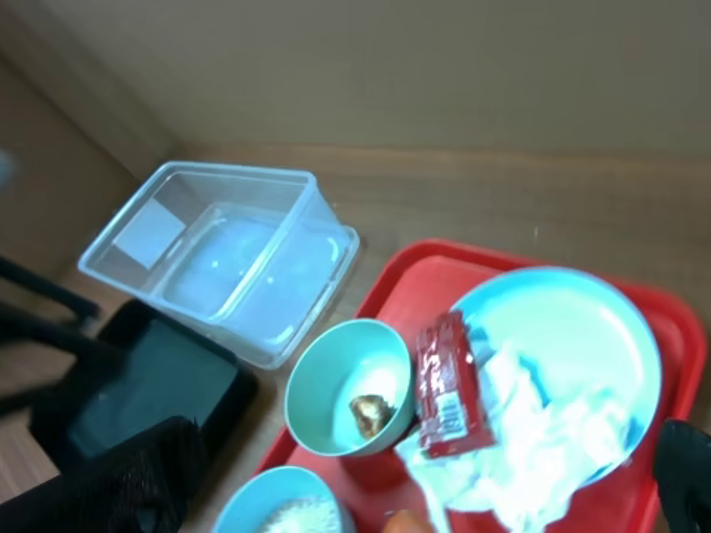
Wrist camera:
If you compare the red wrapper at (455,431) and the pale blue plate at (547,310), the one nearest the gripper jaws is the red wrapper.
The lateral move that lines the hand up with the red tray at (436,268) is 8 millimeters right.
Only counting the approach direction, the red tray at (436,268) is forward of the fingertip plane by 379 millimeters.
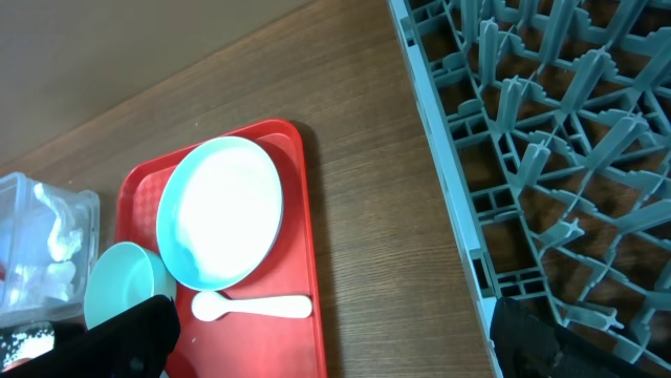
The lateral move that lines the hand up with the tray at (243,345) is 96 millimeters left.
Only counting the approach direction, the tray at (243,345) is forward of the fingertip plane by 189 millimeters.
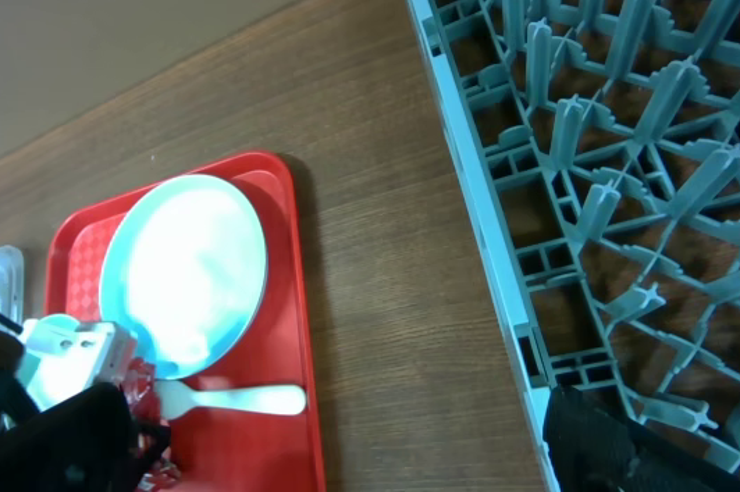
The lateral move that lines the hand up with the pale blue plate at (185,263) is 141 millimeters left.
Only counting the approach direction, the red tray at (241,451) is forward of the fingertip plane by 182 millimeters.
